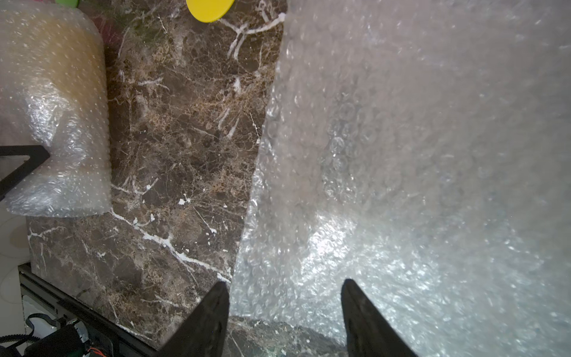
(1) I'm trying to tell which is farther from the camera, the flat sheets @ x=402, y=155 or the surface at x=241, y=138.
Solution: The surface at x=241, y=138
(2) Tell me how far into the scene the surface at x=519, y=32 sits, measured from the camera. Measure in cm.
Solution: 11.7 cm
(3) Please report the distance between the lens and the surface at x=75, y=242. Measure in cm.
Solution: 36.9 cm
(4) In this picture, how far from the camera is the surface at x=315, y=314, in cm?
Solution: 18.9 cm
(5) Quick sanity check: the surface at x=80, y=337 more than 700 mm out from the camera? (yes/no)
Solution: No
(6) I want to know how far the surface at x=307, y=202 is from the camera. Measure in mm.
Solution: 182 mm
